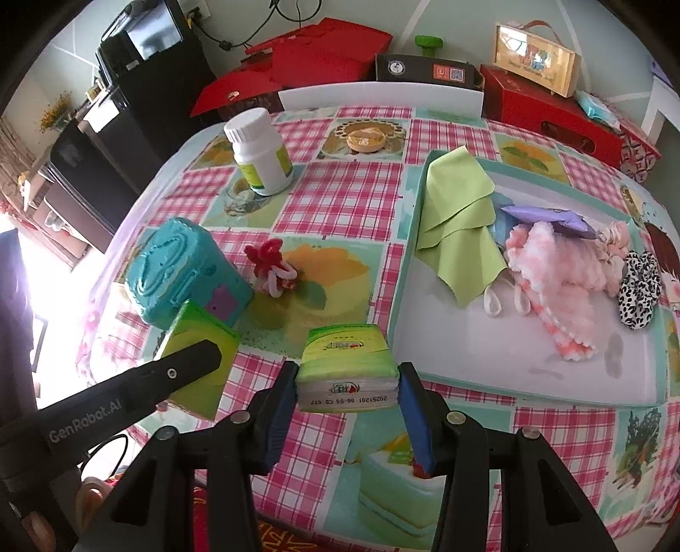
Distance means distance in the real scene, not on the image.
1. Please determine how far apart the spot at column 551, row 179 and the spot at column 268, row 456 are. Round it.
~34 cm.
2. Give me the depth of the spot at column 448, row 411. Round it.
~8 cm.
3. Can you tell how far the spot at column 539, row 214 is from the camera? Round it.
~16 cm.
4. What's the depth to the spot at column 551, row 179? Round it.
~20 cm.
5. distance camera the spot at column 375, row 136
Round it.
~28 cm.
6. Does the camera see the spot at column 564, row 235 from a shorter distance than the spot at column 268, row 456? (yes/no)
No.
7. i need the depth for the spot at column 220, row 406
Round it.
~19 cm.
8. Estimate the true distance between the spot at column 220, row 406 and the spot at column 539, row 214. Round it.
~31 cm.
